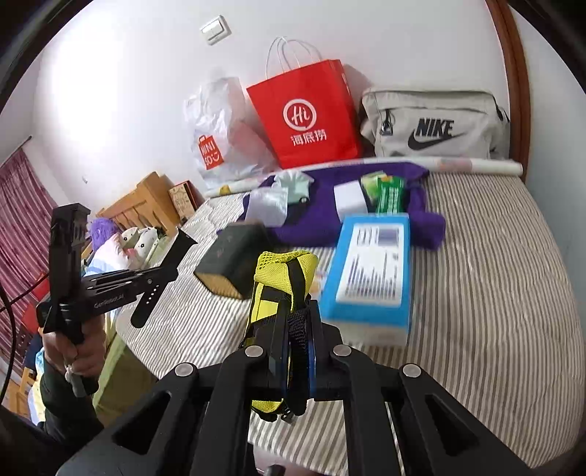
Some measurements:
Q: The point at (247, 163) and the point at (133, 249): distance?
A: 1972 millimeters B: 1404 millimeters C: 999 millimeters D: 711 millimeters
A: C
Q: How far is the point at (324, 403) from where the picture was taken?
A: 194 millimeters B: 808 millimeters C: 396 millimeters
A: A
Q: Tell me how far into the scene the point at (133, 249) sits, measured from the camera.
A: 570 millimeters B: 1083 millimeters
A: B
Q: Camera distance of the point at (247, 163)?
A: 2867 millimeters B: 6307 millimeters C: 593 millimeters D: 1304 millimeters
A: C
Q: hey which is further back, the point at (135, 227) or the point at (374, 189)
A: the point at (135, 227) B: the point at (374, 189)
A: A
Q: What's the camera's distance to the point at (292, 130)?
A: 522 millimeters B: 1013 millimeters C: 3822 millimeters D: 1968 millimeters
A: A
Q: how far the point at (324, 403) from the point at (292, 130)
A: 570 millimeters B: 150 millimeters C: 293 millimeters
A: A
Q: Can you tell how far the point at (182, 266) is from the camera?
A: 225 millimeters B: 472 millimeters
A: B
